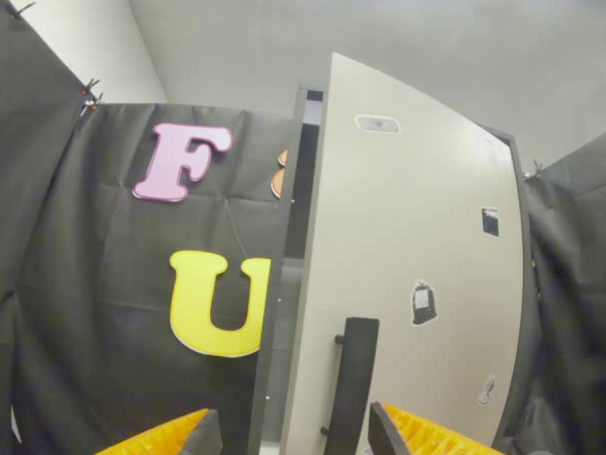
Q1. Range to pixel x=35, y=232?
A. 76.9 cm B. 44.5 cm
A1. A.

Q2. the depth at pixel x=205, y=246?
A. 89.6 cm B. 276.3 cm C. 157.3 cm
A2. A.

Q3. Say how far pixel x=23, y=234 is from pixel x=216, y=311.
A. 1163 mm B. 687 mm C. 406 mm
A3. B.

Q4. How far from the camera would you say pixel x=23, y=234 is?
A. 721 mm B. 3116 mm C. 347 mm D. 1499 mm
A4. A.

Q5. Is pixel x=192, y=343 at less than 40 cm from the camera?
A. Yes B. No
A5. B.

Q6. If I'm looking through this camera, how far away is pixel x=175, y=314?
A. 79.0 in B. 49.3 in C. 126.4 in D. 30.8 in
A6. D.

